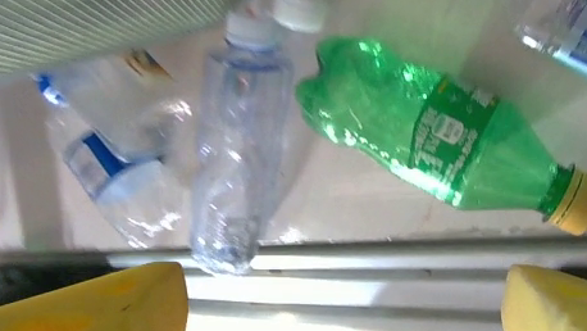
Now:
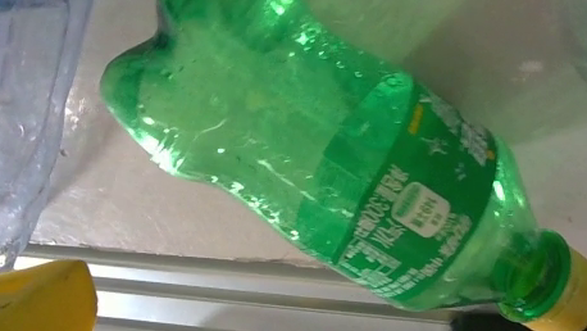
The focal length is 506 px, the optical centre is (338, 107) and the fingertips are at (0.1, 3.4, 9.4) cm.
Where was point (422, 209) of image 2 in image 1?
[448, 128]
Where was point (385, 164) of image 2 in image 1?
[424, 107]
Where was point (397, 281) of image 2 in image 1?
[445, 175]
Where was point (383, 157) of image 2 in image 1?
[423, 103]
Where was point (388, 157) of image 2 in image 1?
[425, 103]
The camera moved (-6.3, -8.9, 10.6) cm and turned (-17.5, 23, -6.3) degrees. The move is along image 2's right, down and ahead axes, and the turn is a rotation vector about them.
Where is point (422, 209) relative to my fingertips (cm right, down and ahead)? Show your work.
Same point in image 1: (448, 128)
Lens distortion: small
With the camera's turn undone = (448, 128) rotated by (17.5, -23, 6.3) degrees = (247, -30)
Parallax in y = -30 - 209 = -239 px
Pixels from centre = -30 - 107 = -137 px
Depth = (focal length × move down - pixels from centre × move ahead) / parallax = (506 × (-8.9) - (-137) × 10.6) / (-239) = (-4503.4 - (-1452.2)) / (-239) = -3051.2 / (-239) = 12.8 cm
Right of the camera = (x - centre x) × depth / focal length = (422 - 338) × 12.8 / 506 = 2.1 cm
Down from the camera = (y - centre y) × depth / focal length = (209 - 107) × 12.8 / 506 = 2.6 cm
From the fingertips = (right, down, depth) - fingertips = (2.1, 2.6, 12.8) - (0.1, 3.4, 9.4) = (2.0, -0.8, 3.4) cm
Would the fingertips close on that exact spot? no
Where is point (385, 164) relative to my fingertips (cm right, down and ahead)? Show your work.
Same point in image 1: (424, 107)
Lens distortion: small
With the camera's turn undone = (424, 107) rotated by (17.5, -23, 6.3) degrees = (224, -57)
Parallax in y = -57 - 164 = -221 px
Pixels from centre = -57 - 107 = -164 px
Depth = (focal length × move down - pixels from centre × move ahead) / parallax = (506 × (-8.9) - (-164) × 10.6) / (-221) = (-4503.4 - (-1738.4)) / (-221) = -2765 / (-221) = 12.5 cm
Right of the camera = (x - centre x) × depth / focal length = (385 - 338) × 12.5 / 506 = 1.2 cm
Down from the camera = (y - centre y) × depth / focal length = (164 - 107) × 12.5 / 506 = 1.4 cm
From the fingertips = (right, down, depth) - fingertips = (1.2, 1.4, 12.5) - (0.1, 3.4, 9.4) = (1.1, -2.0, 3.1) cm
Would the fingertips close on that exact spot? no
